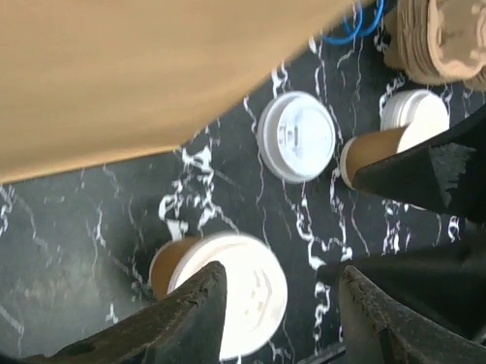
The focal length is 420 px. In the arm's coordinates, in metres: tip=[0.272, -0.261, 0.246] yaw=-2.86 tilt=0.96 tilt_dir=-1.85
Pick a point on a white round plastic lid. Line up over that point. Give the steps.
White round plastic lid: at (244, 292)
Spot straight below the gripper: (109, 218)
Gap right in the image ~ 0.063 m
Gap up in the image ~ -0.048 m
Image right, in the arm's axes = (cos(yaw), sin(yaw)) = (cos(-2.86), sin(-2.86)) = (-0.961, -0.278)
Image up, in the arm's axes = (-sin(yaw), cos(yaw)) = (0.278, -0.961)
Move = gap right * image right + gap up * image up = 0.063 * (-0.961, -0.278) + (-0.048) * (0.278, -0.961) = (-0.074, 0.029) m
Target = tip + move = (0.272, -0.261) + (-0.074, 0.029) = (0.198, -0.232) m
Length of the move = sqrt((-0.074)**2 + 0.029**2) = 0.079 m
Lined up before moving (within 0.02 m)? 0.079 >= 0.02, so no
